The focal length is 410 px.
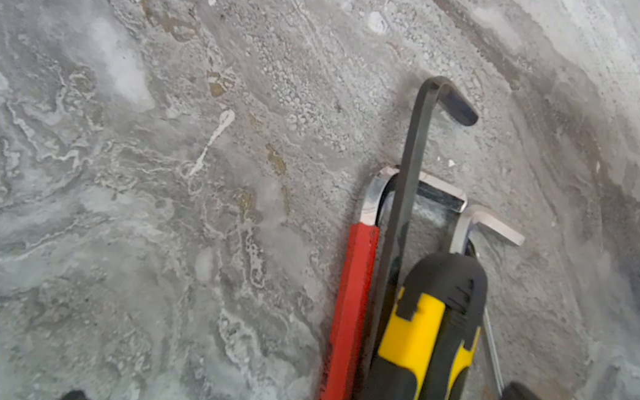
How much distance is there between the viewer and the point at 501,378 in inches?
7.83

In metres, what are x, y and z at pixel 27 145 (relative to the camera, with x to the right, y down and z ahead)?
(-0.092, -0.016, 0.123)

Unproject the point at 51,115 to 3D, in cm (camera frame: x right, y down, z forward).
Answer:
(-8.7, -2.5, 12.7)

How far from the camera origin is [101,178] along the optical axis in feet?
0.432

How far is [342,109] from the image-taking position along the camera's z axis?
17.7 centimetres

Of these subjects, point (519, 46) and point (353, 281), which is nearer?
point (353, 281)

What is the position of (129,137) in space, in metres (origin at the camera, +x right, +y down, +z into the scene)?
(-0.066, -0.020, 0.137)

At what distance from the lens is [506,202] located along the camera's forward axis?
8.46 inches

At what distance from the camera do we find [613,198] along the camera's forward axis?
0.254 metres

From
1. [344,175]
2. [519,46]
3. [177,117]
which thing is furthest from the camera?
[519,46]

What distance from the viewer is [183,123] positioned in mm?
146

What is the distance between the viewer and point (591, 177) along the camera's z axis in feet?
0.815

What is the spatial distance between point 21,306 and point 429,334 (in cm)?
12.9

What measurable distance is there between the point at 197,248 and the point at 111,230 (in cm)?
2.8

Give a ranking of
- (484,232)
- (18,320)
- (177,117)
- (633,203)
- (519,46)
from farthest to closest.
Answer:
(633,203)
(519,46)
(484,232)
(177,117)
(18,320)

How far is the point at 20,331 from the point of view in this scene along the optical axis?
11.8 centimetres

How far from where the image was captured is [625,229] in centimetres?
25.6

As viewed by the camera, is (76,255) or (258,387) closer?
(76,255)

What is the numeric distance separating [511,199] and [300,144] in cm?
11.9

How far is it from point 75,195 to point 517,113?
213 mm

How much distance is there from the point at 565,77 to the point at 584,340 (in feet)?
0.453

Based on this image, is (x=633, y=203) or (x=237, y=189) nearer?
(x=237, y=189)

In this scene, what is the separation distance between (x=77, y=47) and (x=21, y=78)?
0.020 m
